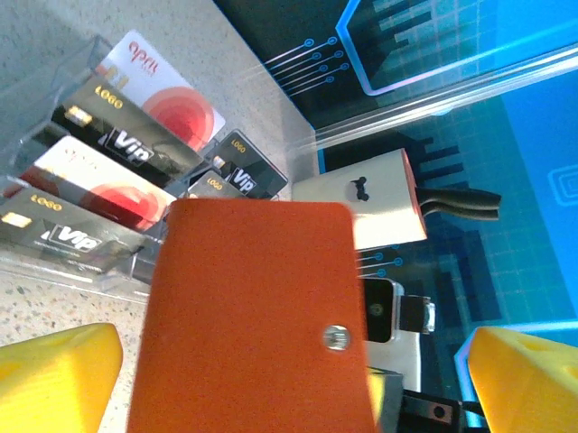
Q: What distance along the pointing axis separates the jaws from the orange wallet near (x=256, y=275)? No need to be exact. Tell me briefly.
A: Looks like 3 cm.
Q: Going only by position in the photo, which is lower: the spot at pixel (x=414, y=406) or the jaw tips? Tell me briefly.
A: In the photo, the spot at pixel (x=414, y=406) appears lower than the jaw tips.
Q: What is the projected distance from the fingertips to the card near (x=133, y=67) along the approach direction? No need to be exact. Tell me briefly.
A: About 14 cm, forward only.
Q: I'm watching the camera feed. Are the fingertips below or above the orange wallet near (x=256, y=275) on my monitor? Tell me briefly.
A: In the image, the fingertips are below the orange wallet near (x=256, y=275).
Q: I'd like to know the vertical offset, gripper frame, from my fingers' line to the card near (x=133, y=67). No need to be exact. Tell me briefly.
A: 6 cm up.
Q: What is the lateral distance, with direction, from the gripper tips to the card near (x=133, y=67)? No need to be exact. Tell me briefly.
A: Probably 9 cm left.
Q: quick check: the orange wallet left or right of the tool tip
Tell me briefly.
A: Pretty sure it's left.
